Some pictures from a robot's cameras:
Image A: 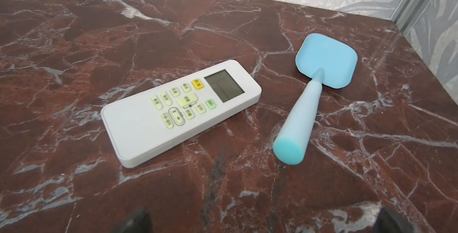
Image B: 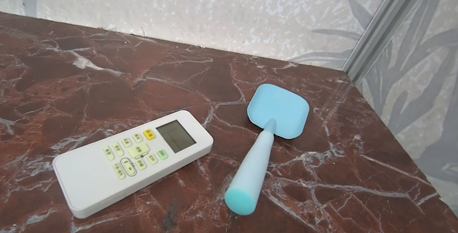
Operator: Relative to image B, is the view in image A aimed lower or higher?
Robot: lower
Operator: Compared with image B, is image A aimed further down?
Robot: yes
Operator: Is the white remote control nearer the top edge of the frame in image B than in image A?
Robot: no
